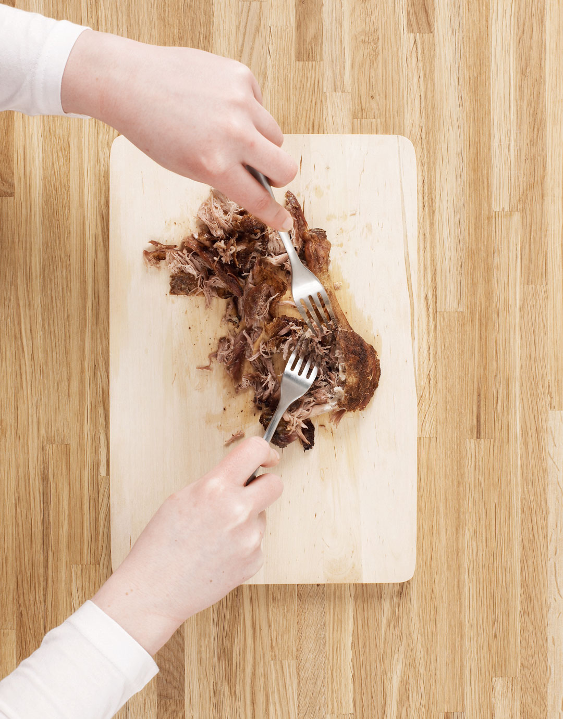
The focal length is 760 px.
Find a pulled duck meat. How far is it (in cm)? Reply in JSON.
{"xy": [269, 313], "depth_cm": 58.4}
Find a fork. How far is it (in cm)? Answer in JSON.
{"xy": [302, 278], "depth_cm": 57.2}
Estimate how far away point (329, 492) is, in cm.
58.7
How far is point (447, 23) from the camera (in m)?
0.632
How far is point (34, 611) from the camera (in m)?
0.626
